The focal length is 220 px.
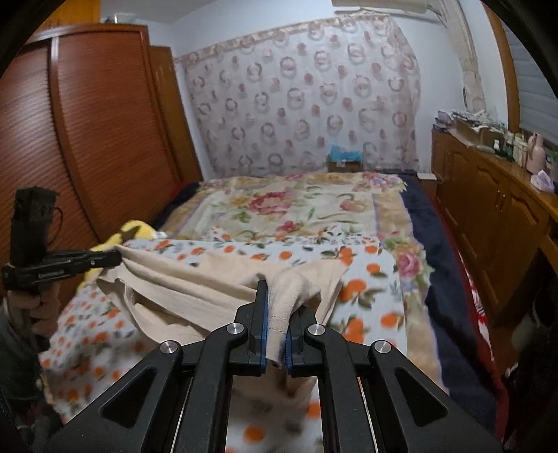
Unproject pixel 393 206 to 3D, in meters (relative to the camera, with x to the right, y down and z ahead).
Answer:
(0.585, -0.122, 0.925)

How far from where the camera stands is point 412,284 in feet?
1.781

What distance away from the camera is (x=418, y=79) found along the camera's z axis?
4.003 ft

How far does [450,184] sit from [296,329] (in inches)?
76.35

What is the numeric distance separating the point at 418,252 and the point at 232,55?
221.6 cm

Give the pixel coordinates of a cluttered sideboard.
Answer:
[495, 194]

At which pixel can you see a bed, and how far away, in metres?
(296, 208), 1.088 metres

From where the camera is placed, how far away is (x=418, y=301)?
1.607ft

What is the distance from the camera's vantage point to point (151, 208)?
1.171 meters

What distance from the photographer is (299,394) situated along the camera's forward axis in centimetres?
17.1

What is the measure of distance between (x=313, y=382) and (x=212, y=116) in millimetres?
2373

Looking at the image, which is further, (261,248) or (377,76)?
(377,76)

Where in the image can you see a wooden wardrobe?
[87,122]

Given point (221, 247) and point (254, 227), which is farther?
point (254, 227)

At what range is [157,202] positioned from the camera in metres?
1.213

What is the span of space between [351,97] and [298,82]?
0.502 metres

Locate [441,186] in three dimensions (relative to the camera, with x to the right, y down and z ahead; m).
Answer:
(1.530, -0.401, 1.481)

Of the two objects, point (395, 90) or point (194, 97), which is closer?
point (395, 90)

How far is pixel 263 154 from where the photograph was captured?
83.37 inches

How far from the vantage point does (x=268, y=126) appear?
1.932 metres
